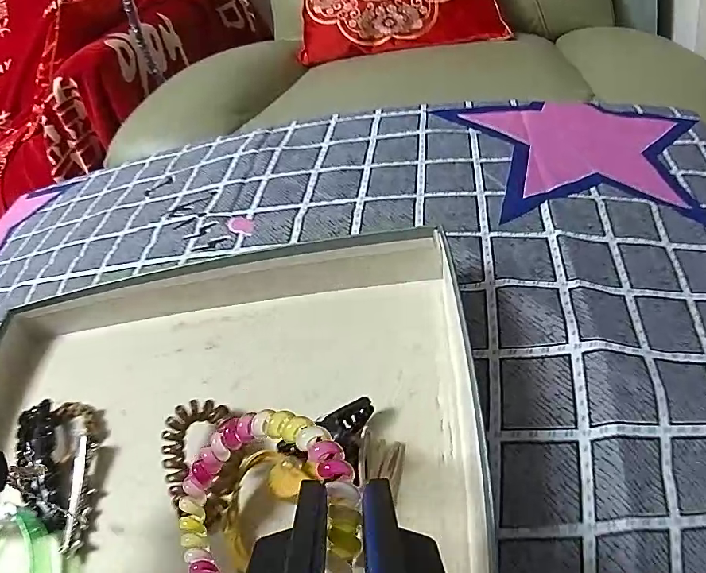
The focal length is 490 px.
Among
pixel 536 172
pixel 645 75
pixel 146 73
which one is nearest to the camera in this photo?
pixel 536 172

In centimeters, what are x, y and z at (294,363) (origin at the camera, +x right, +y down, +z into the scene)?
(-2.9, 3.8, 23.9)

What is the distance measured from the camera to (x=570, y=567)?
148 mm

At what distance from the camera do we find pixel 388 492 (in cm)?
11.2

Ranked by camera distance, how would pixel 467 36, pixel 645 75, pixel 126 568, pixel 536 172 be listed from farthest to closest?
1. pixel 467 36
2. pixel 645 75
3. pixel 536 172
4. pixel 126 568

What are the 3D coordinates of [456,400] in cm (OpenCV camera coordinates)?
(4.5, 4.9, 20.6)

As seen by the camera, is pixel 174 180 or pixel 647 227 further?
pixel 174 180

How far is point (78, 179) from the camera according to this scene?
500mm

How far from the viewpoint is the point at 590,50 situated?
0.708 m

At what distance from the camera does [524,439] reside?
190 mm

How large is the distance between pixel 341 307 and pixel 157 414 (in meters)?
0.112

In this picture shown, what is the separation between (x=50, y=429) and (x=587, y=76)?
2.536 feet

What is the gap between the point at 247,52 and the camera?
87.9 centimetres

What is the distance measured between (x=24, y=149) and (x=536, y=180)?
115.4 cm

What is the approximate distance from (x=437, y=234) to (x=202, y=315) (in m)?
0.142

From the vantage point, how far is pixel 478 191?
12.39 inches

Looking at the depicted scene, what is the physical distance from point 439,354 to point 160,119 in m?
0.668

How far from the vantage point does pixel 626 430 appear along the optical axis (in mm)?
179

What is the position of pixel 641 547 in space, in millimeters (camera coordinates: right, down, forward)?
(113, 94, 144)

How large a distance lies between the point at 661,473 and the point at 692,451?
0.020 meters

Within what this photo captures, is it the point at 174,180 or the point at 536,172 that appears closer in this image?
the point at 536,172

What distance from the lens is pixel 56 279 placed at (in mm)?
355

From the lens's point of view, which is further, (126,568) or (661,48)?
(661,48)
